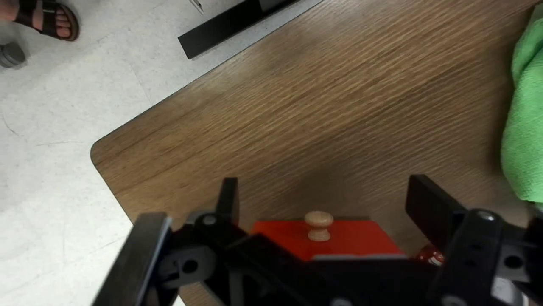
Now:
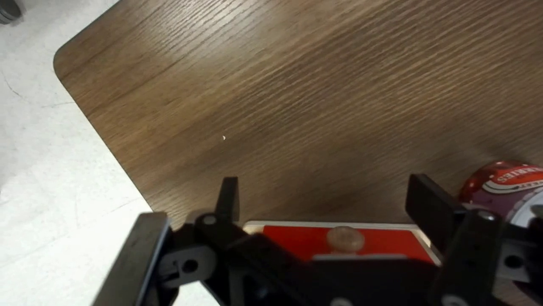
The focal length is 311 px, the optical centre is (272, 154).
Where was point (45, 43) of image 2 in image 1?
[46, 86]
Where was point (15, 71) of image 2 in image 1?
[14, 111]
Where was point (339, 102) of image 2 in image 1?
[321, 190]
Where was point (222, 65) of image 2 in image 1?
[229, 160]
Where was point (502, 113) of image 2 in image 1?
hidden
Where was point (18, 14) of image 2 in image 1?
[23, 59]
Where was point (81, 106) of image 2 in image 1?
[110, 186]
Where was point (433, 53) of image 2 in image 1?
[391, 158]
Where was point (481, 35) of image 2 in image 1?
[425, 147]
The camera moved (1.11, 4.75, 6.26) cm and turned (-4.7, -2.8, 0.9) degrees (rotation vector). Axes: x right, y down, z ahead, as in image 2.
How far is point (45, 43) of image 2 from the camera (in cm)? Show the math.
Match in image 1: (46, 86)
Lens distortion: small
With the camera's turn undone = (46, 86) rotated by (4.7, 2.8, -0.9) degrees = (63, 65)
Disparity in y = 65 - 43 = 22 px
Pixels from centre = 65 - 154 = -89 px
Depth = (focal length × move down - pixels from centre × move ahead) / disparity = (311 × 4.75 - (-89) × 6.26) / 22 = (1477.25 - (-557.14)) / 22 = 2034.39 / 22 = 92.5 cm
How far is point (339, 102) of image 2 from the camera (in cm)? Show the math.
Match in image 1: (321, 190)
Lens distortion: small
With the camera's turn undone = (321, 190) rotated by (4.7, 2.8, -0.9) degrees = (337, 164)
Disparity in y = 164 - 102 = 62 px
Pixels from centre = 164 - 154 = 10 px
Depth = (focal length × move down - pixels from centre × move ahead) / disparity = (311 × 4.75 - 10 × 6.26) / 62 = (1477.25 - 62.6) / 62 = 1414.65 / 62 = 22.8 cm
